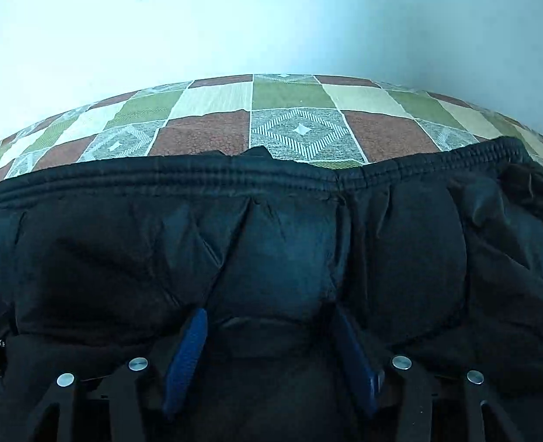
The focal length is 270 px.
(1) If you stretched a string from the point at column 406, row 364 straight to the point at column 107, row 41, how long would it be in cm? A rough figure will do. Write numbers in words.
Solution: Sixty centimetres
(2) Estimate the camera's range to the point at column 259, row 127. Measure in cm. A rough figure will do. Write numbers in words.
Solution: Twenty-five centimetres
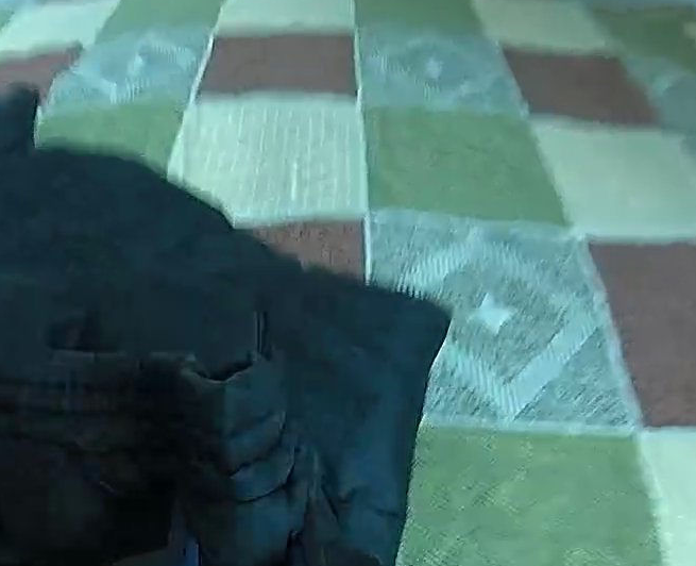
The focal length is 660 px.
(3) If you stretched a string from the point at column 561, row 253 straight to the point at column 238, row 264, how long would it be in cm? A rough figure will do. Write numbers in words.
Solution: Fourteen centimetres
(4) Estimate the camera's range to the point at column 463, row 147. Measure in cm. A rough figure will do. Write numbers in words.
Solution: Thirty-four centimetres
